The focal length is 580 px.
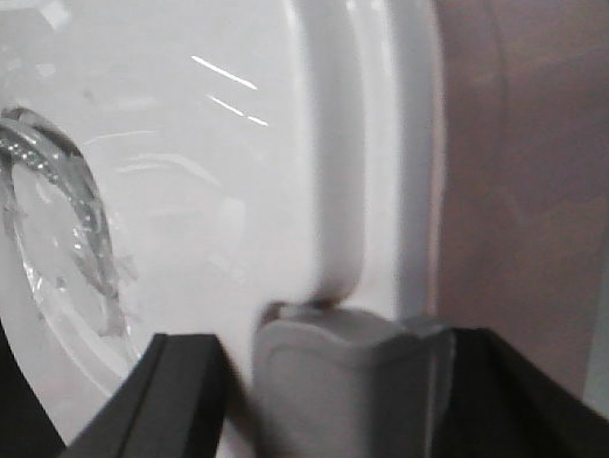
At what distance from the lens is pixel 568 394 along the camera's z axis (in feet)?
0.29

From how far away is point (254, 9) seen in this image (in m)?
0.09

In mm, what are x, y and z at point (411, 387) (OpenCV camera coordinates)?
(16, 24, 88)

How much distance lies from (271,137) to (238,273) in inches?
1.17

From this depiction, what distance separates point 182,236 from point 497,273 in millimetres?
67

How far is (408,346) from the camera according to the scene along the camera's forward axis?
0.09m

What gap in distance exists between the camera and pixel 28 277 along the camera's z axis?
0.27 m

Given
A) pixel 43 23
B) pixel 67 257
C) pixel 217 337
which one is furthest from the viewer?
pixel 67 257

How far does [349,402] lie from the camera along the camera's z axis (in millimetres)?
86

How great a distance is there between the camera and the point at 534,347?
0.12 meters

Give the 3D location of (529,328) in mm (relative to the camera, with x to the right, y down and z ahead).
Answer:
(46, 20, 119)

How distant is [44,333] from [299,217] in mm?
221

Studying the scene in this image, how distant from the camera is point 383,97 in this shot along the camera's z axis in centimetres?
8.3

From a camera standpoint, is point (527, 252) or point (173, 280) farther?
point (173, 280)

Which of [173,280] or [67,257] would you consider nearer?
[173,280]

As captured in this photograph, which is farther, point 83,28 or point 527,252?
point 83,28

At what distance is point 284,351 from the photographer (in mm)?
95

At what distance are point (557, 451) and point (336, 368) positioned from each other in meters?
0.03

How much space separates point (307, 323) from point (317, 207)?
0.059ft

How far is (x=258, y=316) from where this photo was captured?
106mm

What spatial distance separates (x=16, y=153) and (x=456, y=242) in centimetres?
17.3

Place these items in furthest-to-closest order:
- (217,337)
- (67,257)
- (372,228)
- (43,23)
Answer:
1. (67,257)
2. (43,23)
3. (217,337)
4. (372,228)

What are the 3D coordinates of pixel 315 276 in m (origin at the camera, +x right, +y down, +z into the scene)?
(0.002, 0.008, 0.094)
